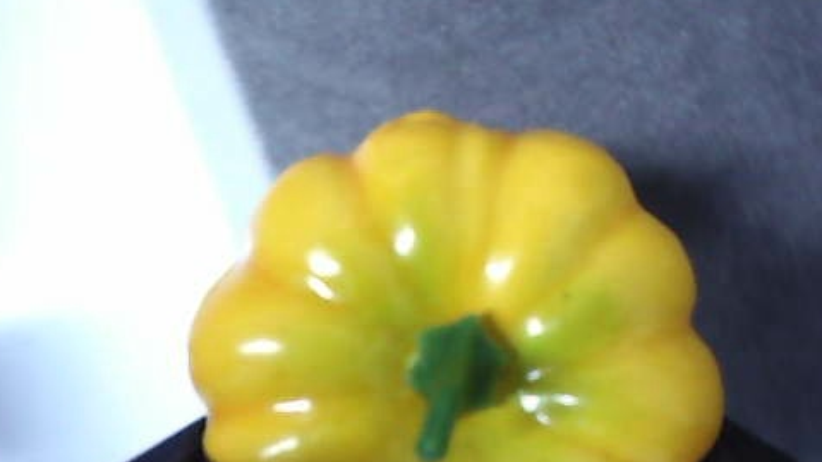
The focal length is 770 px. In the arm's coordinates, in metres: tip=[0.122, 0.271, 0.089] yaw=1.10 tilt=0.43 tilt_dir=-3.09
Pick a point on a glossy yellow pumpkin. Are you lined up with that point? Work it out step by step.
Glossy yellow pumpkin: at (455, 380)
Where the gripper would land: (460, 439)
Offset right in the picture ≈ 0.006 m
Offset up in the picture ≈ 0.015 m
Picture right, in the arm's axes = (cos(yaw), sin(yaw)) = (cos(1.10), sin(1.10)) = (0.454, 0.891)
Picture up, in the arm's axes = (-sin(yaw), cos(yaw)) = (-0.891, 0.454)
Move = offset right * picture right + offset up * picture up = 0.006 * (0.454, 0.891) + 0.015 * (-0.891, 0.454) = (-0.011, 0.012) m
Target = tip + move = (0.122, 0.271) + (-0.011, 0.012) = (0.111, 0.283) m
Distance to move = sqrt((-0.011)^2 + 0.012^2) = 0.016 m
Lined up (within 0.02 m)? 0.016 < 0.02, so yes
